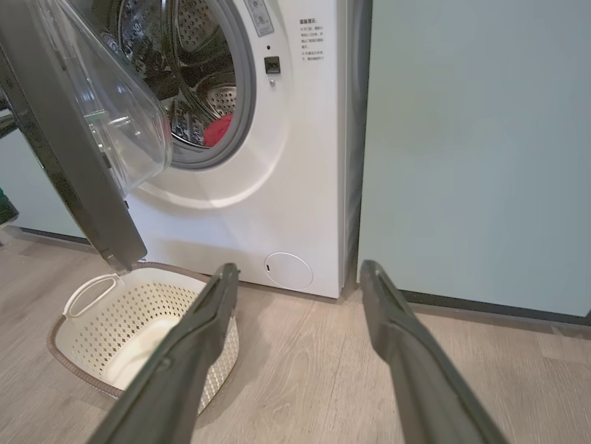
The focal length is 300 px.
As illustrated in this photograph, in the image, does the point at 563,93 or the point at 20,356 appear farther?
the point at 20,356

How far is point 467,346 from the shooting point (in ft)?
1.880

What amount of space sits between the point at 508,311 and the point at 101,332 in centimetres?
79.0

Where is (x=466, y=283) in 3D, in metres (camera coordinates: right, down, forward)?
(0.311, 0.112, 0.539)

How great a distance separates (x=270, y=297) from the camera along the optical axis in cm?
70.5

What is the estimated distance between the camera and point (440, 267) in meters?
0.536

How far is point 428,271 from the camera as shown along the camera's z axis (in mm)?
547

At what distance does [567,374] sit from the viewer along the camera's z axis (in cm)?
51.2

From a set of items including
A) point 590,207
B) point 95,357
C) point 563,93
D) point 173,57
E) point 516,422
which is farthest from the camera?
point 173,57

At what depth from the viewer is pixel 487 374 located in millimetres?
523

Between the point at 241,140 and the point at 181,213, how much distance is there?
234mm

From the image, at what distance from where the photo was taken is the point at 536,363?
53.3 centimetres

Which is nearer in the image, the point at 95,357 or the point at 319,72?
the point at 319,72

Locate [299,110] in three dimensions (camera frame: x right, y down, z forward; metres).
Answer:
(0.006, -0.162, 0.435)

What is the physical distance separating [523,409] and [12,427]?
34.79 inches

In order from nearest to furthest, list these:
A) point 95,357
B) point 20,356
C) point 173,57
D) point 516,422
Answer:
1. point 516,422
2. point 95,357
3. point 20,356
4. point 173,57

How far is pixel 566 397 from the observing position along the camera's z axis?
47.9cm

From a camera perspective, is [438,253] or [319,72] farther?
[438,253]

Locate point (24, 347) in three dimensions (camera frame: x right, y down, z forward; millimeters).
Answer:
(-615, 284, 650)

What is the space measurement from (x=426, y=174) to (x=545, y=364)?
434 millimetres

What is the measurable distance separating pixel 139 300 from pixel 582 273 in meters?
0.821

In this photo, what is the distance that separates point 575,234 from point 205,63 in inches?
33.40

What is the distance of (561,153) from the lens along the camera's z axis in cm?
37.5
